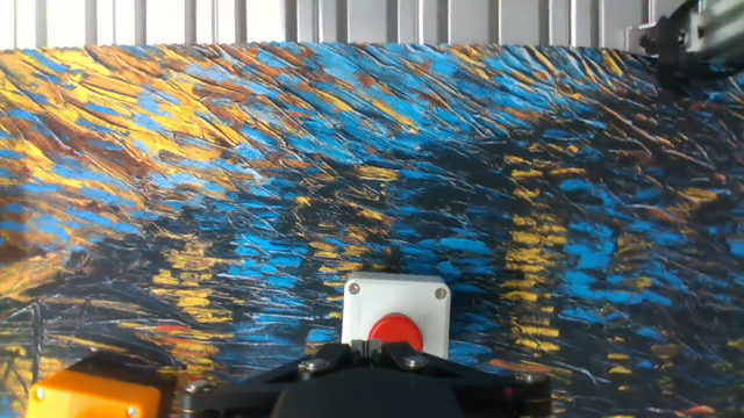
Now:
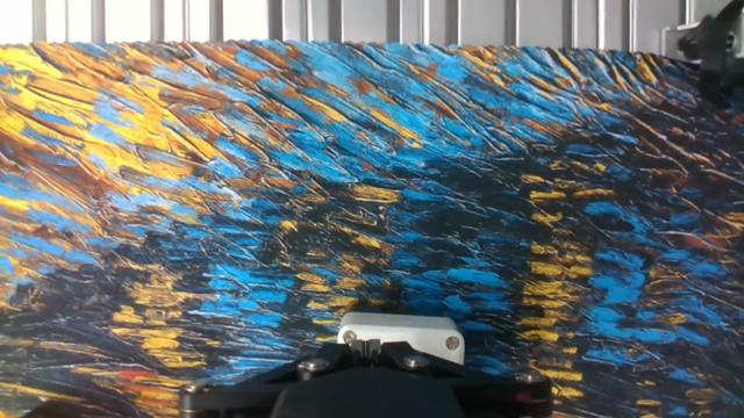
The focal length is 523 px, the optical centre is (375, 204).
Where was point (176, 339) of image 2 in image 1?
[206, 298]
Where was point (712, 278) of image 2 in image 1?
[673, 246]
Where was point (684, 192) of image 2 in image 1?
[648, 170]
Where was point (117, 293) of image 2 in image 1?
[157, 258]
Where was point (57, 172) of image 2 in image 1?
[105, 155]
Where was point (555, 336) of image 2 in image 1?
[534, 296]
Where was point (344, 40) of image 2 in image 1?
[350, 41]
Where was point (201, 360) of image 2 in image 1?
[228, 316]
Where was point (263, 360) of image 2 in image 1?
[281, 316]
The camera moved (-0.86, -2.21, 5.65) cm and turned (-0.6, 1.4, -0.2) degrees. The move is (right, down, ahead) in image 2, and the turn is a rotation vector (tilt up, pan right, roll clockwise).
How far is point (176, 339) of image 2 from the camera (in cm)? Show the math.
In image 1: (206, 298)
Lens distortion: small
Without the rotation = (206, 298) rotated by (0.6, -1.4, 0.2) degrees = (192, 292)
Parallax in y = 292 − 339 = -47 px
Pixels from centre = 292 − 204 = 88 px
Depth = (focal length × move down − pixels from centre × move ahead) ÷ parallax = (523 × (-2.21) − 88 × 5.65) ÷ (-47) = (-1155.83 − 497.2) ÷ (-47) = -1653.03 ÷ (-47) = 35.2 cm
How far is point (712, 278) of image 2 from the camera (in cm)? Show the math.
In image 1: (673, 246)
Lens distortion: small
Without the rotation = (673, 246) rotated by (0.6, -1.4, 0.2) degrees = (656, 241)
Parallax in x = 656 − 712 = -56 px
Pixels from centre = 656 − 375 = 281 px
Depth = (focal length × move right − pixels from centre × move ahead) ÷ parallax = (523 × (-0.86) − 281 × 5.65) ÷ (-56) = (-449.78 − 1587.65) ÷ (-56) = -2037.43 ÷ (-56) = 36.4 cm
